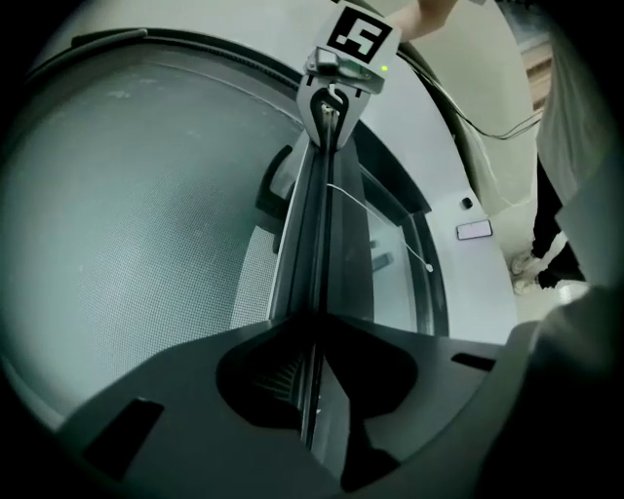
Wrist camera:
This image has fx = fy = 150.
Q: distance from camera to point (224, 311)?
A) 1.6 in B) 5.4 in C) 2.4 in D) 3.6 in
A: B
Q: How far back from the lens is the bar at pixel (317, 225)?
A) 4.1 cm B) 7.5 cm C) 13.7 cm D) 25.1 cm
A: C
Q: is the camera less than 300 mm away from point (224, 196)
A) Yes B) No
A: A
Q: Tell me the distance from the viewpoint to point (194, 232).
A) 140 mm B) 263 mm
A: A
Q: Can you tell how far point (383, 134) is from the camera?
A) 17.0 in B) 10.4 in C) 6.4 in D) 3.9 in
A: A
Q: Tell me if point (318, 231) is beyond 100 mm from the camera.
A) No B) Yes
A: B
